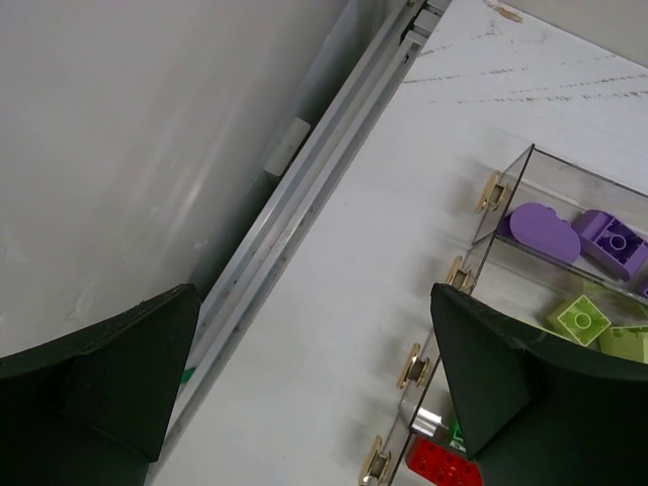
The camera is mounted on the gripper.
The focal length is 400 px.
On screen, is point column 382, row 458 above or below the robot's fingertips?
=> Point column 382, row 458 appears below the robot's fingertips in the picture.
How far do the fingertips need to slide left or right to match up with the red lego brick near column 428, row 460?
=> It's 3.5 inches right.
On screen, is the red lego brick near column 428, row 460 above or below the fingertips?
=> The red lego brick near column 428, row 460 appears below the fingertips in the 2D image.
